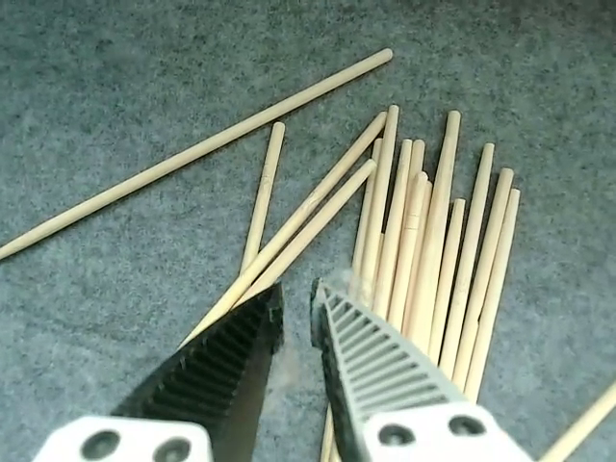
> Kindly provide the distance between the loose chopsticks at (423, 242) and pixel (72, 208). Measure in centimeters.
14.1 centimeters
> For the log: distance between pixel (366, 64) and pixel (84, 69)? Measure in centimeters.
12.0 centimeters
> I want to know how far pixel (215, 375) is from pixel (372, 346). Measure in centimeters.
3.6 centimeters
> From where this photo was taken, how far away is the loose chopsticks at (423, 242)? Measure in centimeters.
17.8 centimeters
> how far away is pixel (84, 69) from the camera in this shot
Measure in centimeters.
18.5 centimeters
